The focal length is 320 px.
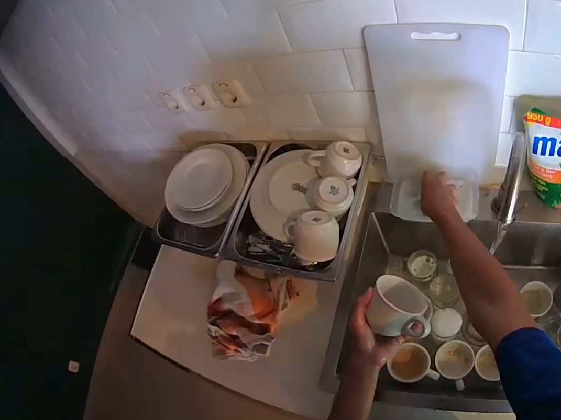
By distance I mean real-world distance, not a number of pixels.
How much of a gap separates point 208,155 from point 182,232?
219 mm

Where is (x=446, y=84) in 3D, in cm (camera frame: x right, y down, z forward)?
(26.5, -20.8, 44.9)

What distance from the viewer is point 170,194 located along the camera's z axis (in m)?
0.80

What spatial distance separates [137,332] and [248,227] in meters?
0.41

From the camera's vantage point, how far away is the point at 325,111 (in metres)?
0.68

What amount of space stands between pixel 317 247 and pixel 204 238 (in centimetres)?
39.0

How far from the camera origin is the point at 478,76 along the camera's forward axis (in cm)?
40.6

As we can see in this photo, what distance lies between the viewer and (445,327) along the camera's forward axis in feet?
1.73

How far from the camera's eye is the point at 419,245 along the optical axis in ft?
2.61

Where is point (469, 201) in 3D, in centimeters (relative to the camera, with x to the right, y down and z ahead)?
(36.8, -1.3, 55.4)

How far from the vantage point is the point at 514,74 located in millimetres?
372

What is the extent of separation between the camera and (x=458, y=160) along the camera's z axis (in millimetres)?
554

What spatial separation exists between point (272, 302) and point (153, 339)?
33.8 cm

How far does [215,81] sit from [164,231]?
40.8cm

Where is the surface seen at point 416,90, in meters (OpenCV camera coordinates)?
(0.224, -0.206, 0.486)

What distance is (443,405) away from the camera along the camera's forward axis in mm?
428

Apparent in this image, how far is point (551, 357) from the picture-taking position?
0.18 m
